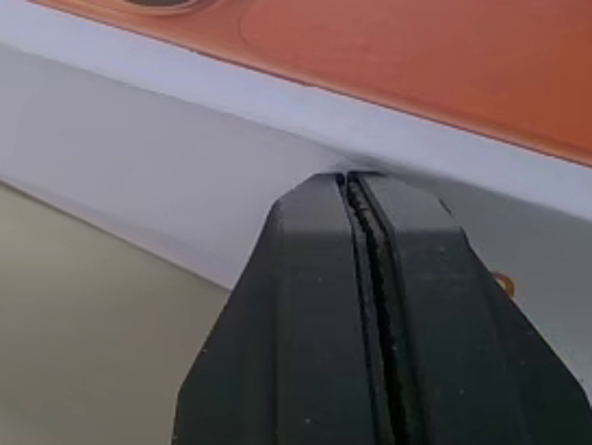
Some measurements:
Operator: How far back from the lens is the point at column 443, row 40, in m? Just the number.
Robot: 0.121
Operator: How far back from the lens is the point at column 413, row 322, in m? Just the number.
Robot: 0.069
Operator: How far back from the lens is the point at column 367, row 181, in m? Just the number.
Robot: 0.097
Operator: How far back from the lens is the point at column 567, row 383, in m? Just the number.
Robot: 0.068
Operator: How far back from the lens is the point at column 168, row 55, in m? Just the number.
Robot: 0.114
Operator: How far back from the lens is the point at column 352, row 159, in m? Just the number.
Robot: 0.103
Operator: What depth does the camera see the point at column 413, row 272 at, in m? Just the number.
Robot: 0.074
